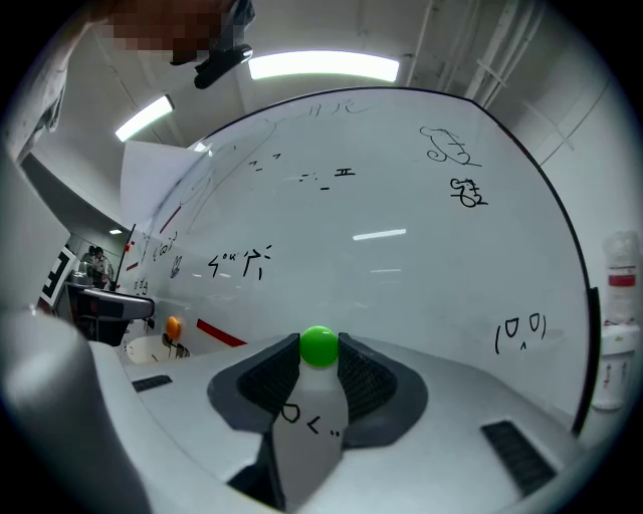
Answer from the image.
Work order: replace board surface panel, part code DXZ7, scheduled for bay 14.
1. How much distance separates the camera from point (x=336, y=365)? Tell me briefly.
0.109 m from the camera.
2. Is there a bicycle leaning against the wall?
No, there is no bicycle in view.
3. Depth check: is the green magnet at (x=319, y=344) in front of point (x=283, y=240) from the camera's point of view? Write 1 for yes and 0 for no.
1
4. which is deeper point (x=299, y=311) or point (x=230, y=171)
Tell me briefly.
Point (x=230, y=171) is more distant.
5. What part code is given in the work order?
DXZ7
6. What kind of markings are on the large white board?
It has scattered black handwritten scribbles and symbols on it.
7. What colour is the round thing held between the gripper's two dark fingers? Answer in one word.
Green
8. Determine whether point (x=320, y=376) is located at a distance greater than 0.046 m from the camera. Write 1 for yes and 0 for no.
1
